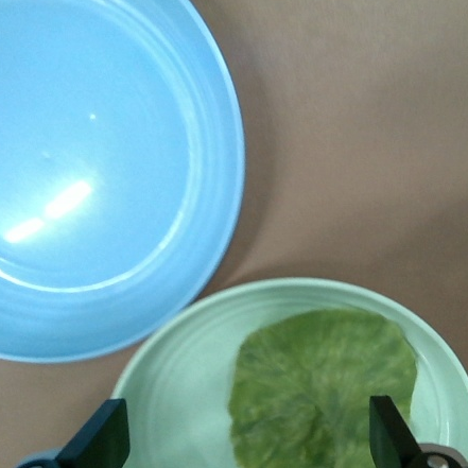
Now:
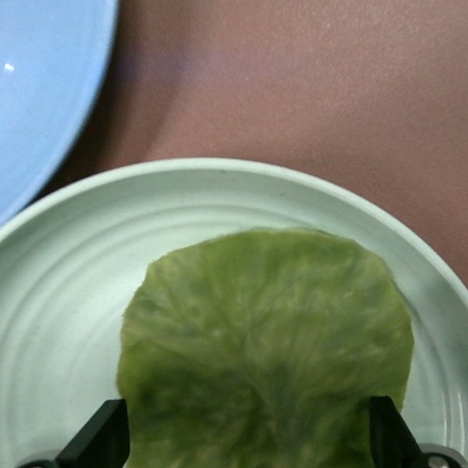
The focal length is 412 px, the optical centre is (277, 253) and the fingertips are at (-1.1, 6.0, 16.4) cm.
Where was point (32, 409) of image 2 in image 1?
[168, 422]
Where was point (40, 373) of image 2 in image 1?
[174, 398]
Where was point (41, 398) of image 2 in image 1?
[174, 415]
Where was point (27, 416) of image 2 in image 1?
[165, 426]
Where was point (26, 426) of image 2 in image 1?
[164, 431]
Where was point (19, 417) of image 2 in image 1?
[161, 426]
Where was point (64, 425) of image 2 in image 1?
[189, 430]
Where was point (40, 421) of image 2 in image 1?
[174, 428]
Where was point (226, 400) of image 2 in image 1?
[298, 413]
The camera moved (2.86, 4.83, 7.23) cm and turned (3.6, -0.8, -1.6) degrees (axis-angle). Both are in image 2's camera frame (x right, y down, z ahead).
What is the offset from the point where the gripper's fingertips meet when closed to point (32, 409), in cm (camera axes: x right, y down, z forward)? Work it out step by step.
Same point in image 1: (168, 422)
Lens distortion: small
Corrected for the turn = (168, 422) rotated by (-3.6, 0.8, 1.6) degrees = (166, 449)
Parallax in x = 166 - 32 = 134 px
Pixels from centre = 166 - 277 = -111 px
Depth = (focal length * move right - pixels from centre * move ahead) / parallax = (412 * 2.86 - (-111) * 7.23) / 134 = (1178.32 - (-802.53)) / 134 = 1980.85 / 134 = 14.8 cm
Right of the camera = (x - centre x) * depth / focal length = (32 - 277) * 14.8 / 412 = -8.8 cm
Down from the camera = (y - centre y) * depth / focal length = (409 - 253) * 14.8 / 412 = 5.6 cm
From the fingertips = (right, down, depth) - fingertips = (-8.8, 5.6, 14.8) - (-1.1, 6.0, 16.4) = (-7.7, -0.4, -1.6) cm
Between the fingers? no
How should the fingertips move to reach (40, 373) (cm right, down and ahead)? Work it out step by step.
Same point in image 1: (174, 398)
Lens distortion: small
Corrected for the turn = (174, 398) rotated by (-3.6, 0.8, 1.6) degrees = (173, 424)
Parallax in x = 173 - 40 = 133 px
Pixels from centre = 173 - 277 = -104 px
Depth = (focal length * move right - pixels from centre * move ahead) / parallax = (412 * 2.86 - (-104) * 7.23) / 133 = (1178.32 - (-751.92)) / 133 = 1930.24 / 133 = 14.5 cm
Right of the camera = (x - centre x) * depth / focal length = (40 - 277) * 14.5 / 412 = -8.3 cm
Down from the camera = (y - centre y) * depth / focal length = (373 - 253) * 14.5 / 412 = 4.2 cm
From the fingertips = (right, down, depth) - fingertips = (-8.3, 4.2, 14.5) - (-1.1, 6.0, 16.4) = (-7.2, -1.8, -1.9) cm
Between the fingers? no
